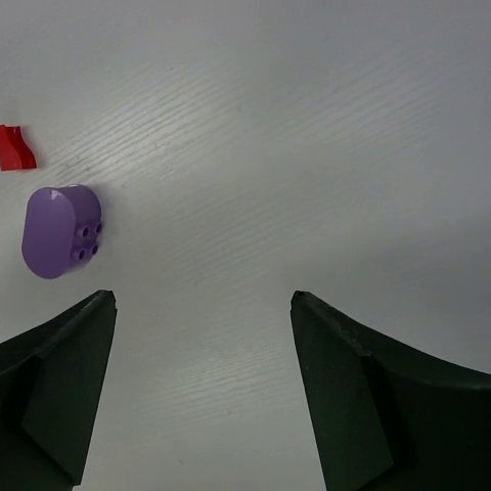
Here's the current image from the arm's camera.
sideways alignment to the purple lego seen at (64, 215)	left 9 cm
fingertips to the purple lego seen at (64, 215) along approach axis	10 cm
